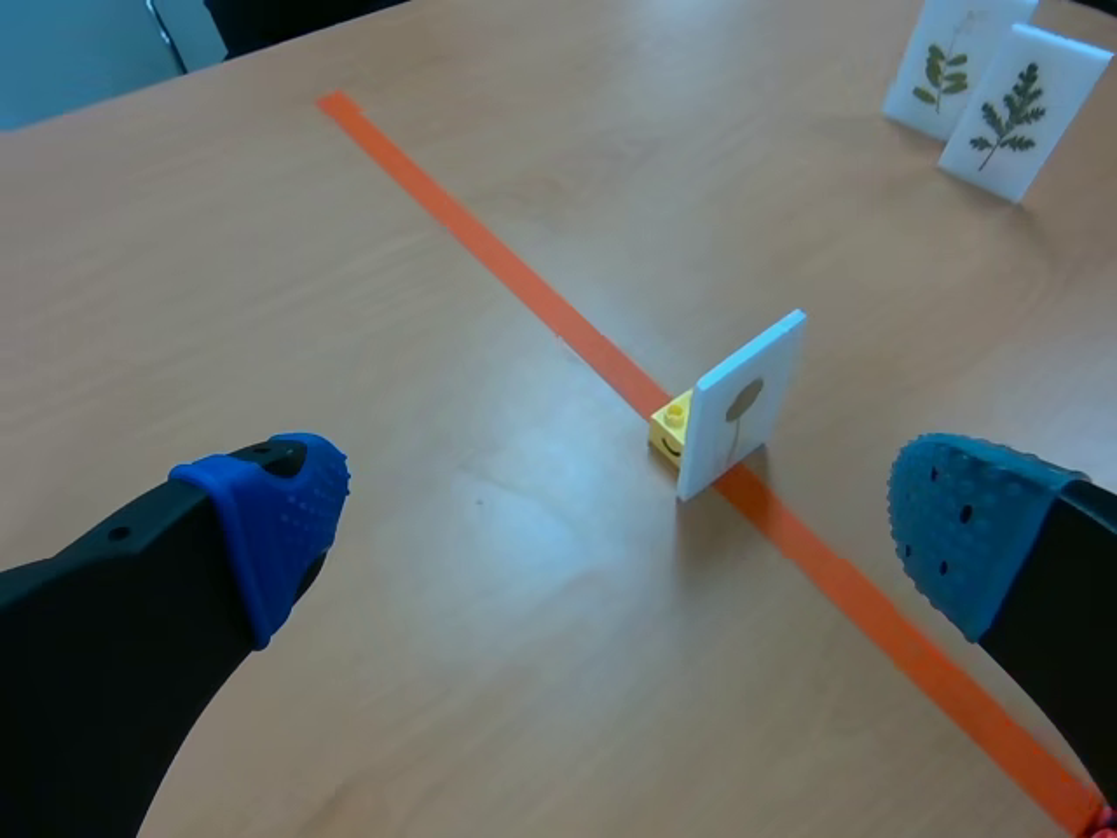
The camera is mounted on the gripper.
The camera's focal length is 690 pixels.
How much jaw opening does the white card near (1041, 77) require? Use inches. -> 2.2
